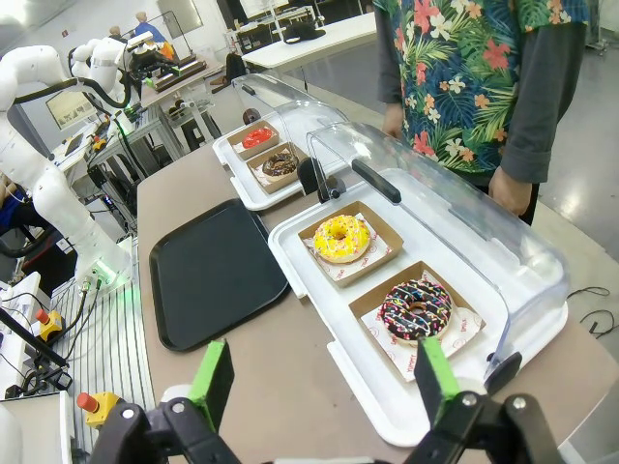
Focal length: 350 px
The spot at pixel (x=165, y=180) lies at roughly 1019 mm from the camera.
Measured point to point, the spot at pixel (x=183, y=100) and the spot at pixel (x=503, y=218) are 2154 mm apart.
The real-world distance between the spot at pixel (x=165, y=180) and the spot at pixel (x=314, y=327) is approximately 756 mm.
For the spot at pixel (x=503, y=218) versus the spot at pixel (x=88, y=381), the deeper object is the spot at pixel (x=88, y=381).
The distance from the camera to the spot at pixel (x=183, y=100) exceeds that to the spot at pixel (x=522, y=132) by 1560 mm.
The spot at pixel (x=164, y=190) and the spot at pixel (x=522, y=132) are 918 mm apart.
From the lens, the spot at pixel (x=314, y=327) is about 506 mm away.
